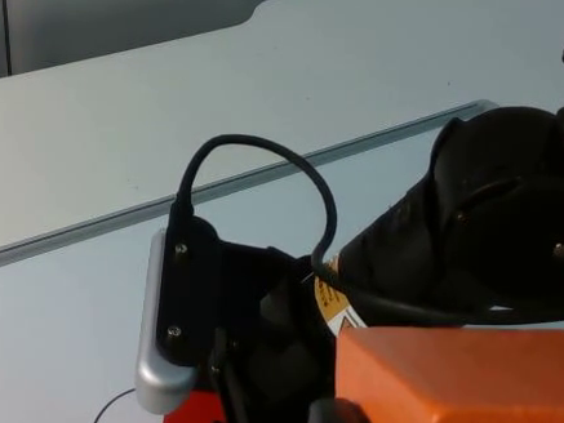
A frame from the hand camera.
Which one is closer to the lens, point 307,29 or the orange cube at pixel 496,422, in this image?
the orange cube at pixel 496,422
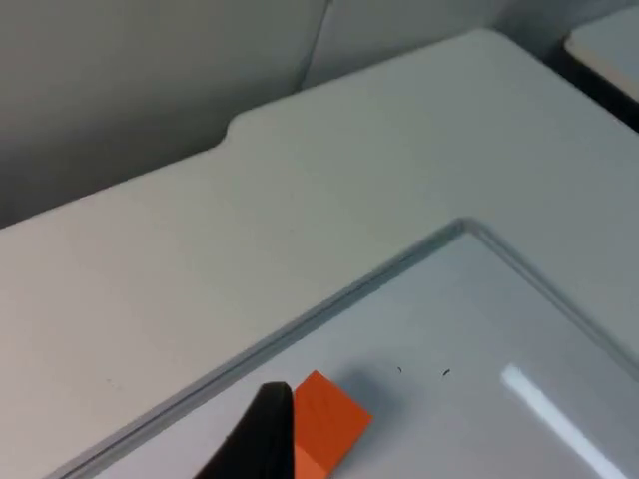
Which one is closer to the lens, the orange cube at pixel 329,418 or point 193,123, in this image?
the orange cube at pixel 329,418
